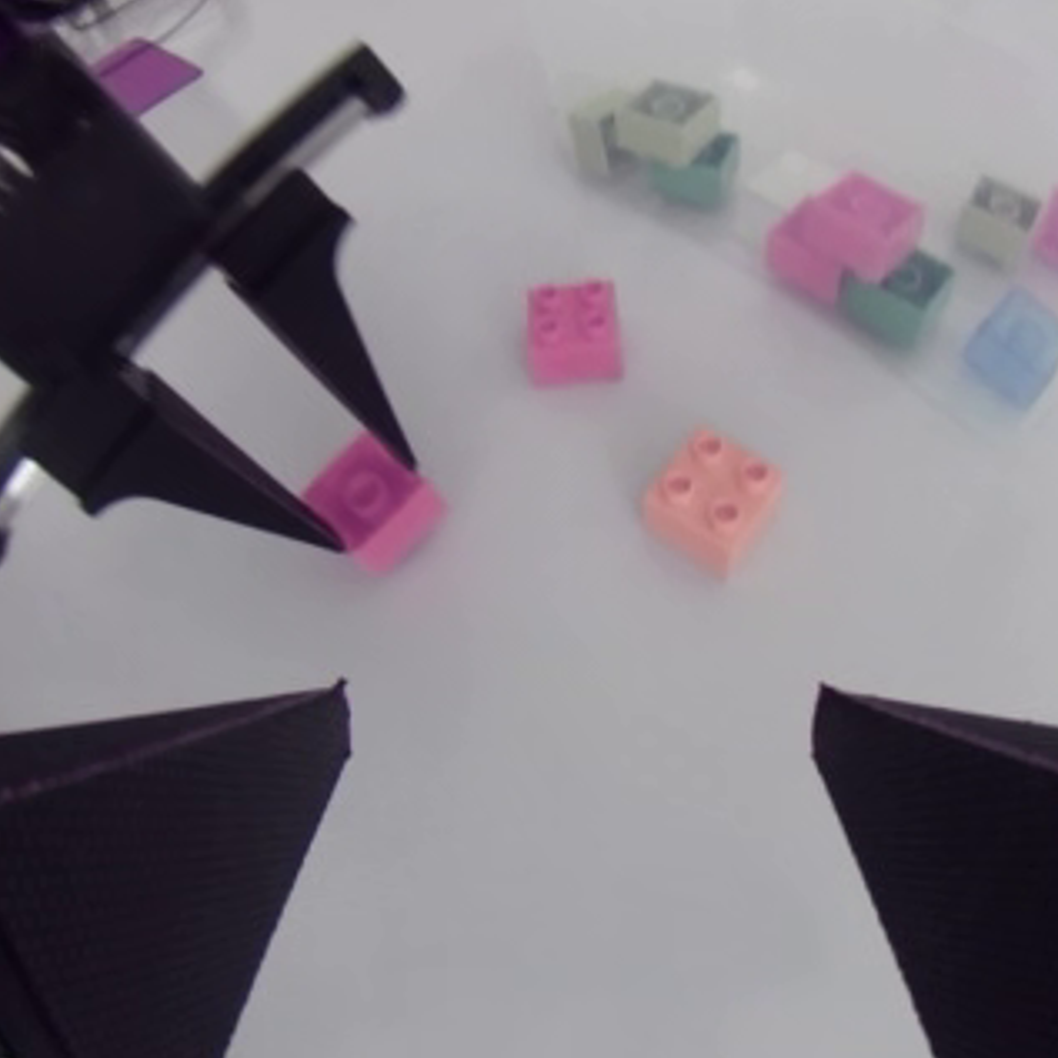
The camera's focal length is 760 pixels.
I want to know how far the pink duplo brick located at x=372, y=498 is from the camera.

218 mm

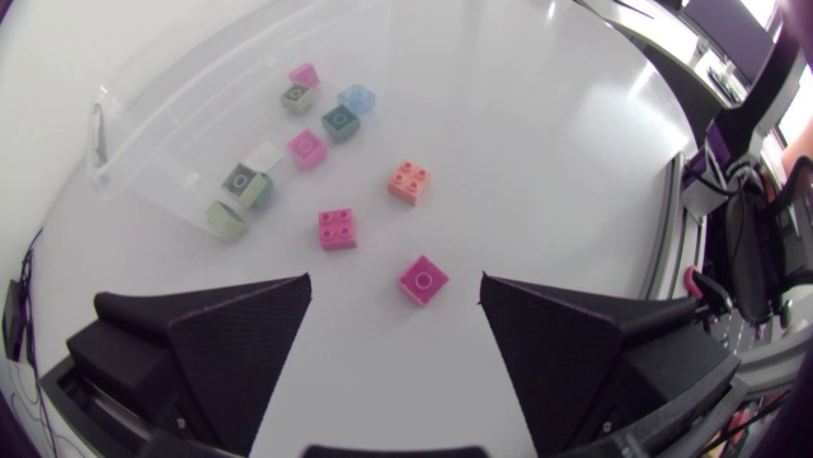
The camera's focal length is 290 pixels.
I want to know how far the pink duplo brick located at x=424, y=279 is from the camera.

236 mm

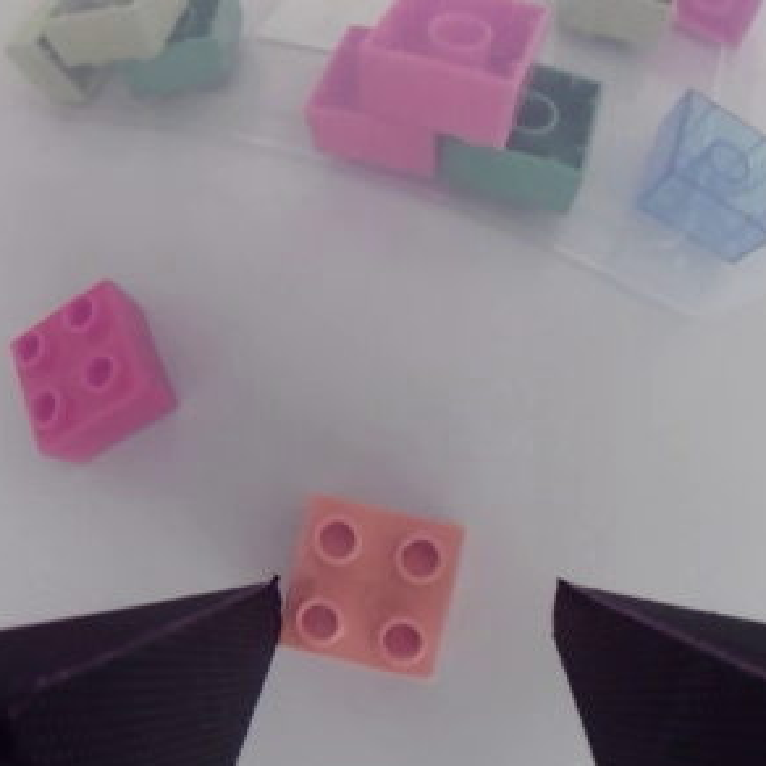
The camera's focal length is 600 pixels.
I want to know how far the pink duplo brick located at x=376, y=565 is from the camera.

111 mm

